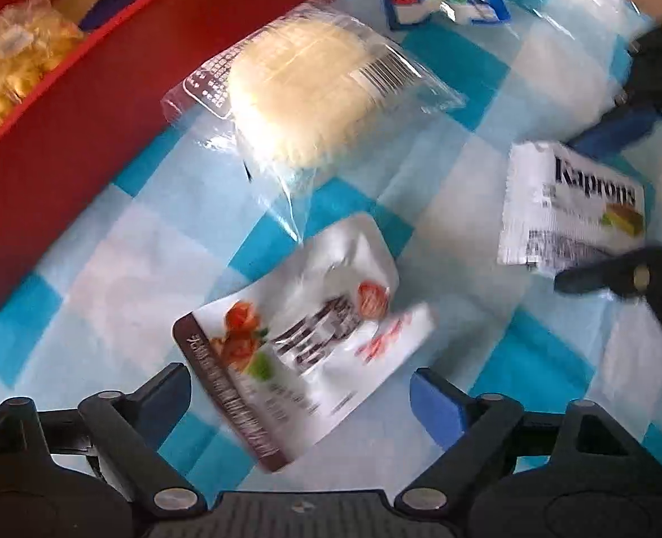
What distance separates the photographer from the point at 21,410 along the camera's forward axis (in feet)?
0.243

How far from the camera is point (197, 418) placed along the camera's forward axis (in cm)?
14.8

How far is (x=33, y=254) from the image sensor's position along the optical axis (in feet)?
0.507

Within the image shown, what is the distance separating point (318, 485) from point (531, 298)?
0.114 m

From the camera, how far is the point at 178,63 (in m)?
0.149

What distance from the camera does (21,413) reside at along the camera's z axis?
0.240 feet

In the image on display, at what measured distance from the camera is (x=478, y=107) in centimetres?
18.1

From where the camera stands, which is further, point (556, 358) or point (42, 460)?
point (556, 358)

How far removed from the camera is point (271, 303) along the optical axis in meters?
0.147

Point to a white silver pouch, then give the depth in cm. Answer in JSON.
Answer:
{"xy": [303, 331], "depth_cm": 14.4}

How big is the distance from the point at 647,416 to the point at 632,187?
11.1 centimetres

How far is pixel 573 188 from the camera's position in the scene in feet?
0.506

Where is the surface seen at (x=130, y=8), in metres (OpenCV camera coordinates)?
(-0.067, -0.090, 0.112)

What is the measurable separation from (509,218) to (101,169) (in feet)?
0.568

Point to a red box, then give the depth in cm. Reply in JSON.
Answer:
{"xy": [89, 121], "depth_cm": 13.4}

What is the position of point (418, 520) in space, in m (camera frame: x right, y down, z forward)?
(0.014, 0.039, 0.057)

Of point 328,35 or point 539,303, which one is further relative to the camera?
point 539,303

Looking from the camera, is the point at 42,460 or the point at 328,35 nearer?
the point at 42,460

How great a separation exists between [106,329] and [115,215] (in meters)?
0.050
